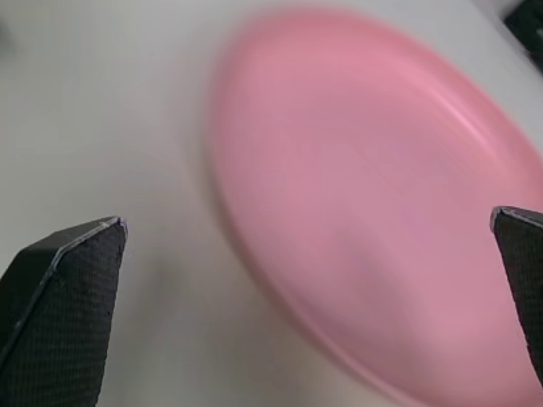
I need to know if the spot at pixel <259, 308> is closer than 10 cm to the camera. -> nope
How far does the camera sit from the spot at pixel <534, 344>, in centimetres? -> around 8.9 cm
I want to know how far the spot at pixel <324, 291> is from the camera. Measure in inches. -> around 7.4 in
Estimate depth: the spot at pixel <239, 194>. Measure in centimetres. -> around 19.3 cm
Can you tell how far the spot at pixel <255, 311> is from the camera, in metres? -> around 0.169 m
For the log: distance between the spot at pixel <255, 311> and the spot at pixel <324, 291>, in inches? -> around 1.2 in
